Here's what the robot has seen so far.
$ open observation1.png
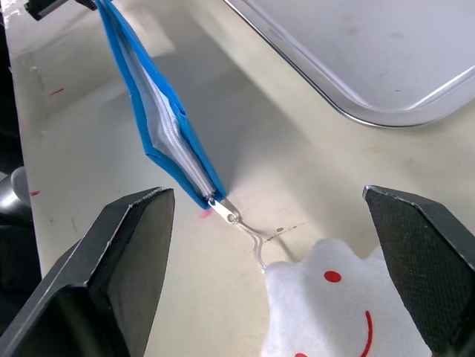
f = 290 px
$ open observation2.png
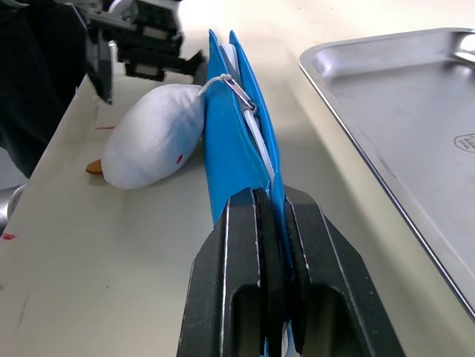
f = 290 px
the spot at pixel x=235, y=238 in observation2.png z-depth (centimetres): 6.6
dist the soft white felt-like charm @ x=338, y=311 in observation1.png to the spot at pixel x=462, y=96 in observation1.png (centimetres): 15.7
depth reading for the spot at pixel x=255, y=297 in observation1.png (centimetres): 16.2
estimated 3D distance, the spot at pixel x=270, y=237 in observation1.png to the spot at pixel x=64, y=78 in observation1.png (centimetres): 26.5
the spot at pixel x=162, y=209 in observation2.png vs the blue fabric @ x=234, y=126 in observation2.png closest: blue fabric @ x=234, y=126 in observation2.png
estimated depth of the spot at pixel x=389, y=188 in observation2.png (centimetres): 17.1
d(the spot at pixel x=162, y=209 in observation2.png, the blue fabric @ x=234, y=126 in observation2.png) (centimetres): 8.2
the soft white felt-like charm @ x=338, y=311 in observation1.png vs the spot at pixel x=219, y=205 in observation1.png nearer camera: soft white felt-like charm @ x=338, y=311 in observation1.png
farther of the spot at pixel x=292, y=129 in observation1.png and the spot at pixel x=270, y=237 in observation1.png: spot at pixel x=292, y=129 in observation1.png
